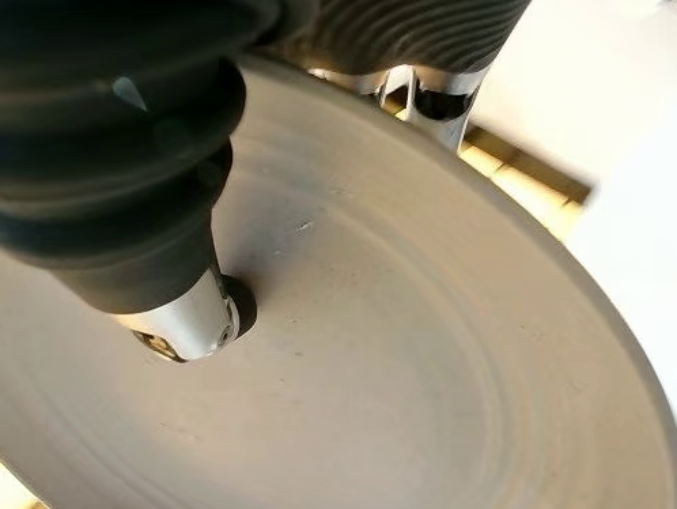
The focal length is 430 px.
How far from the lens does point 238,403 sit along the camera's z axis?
15.5cm

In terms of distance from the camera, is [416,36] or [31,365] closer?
[416,36]

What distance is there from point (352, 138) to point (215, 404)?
122mm

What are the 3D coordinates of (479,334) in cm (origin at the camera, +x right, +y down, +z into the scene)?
(3.2, 1.9, 10.4)

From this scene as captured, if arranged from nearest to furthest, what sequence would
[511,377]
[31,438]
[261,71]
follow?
[261,71] → [511,377] → [31,438]

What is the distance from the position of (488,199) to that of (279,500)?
0.485 feet

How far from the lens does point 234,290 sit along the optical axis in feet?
0.40

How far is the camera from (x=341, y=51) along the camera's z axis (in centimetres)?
8.3

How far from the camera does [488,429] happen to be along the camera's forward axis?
123mm

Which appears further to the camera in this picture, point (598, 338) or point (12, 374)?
point (12, 374)

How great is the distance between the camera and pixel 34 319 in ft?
0.46

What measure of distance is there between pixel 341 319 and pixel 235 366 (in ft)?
0.16

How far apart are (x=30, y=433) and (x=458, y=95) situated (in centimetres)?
19.6

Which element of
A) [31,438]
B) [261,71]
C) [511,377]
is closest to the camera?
[261,71]

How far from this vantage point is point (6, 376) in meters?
0.15

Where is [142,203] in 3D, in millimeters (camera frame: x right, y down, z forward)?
(-28, -7, 60)

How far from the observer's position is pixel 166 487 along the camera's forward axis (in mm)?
171

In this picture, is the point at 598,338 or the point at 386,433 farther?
the point at 386,433

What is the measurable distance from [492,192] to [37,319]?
14.8 centimetres

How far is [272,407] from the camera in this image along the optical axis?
0.15 metres

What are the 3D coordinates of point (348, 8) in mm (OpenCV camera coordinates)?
(1, -40, 76)

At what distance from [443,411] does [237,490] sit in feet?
0.32

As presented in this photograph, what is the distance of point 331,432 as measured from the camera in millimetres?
150
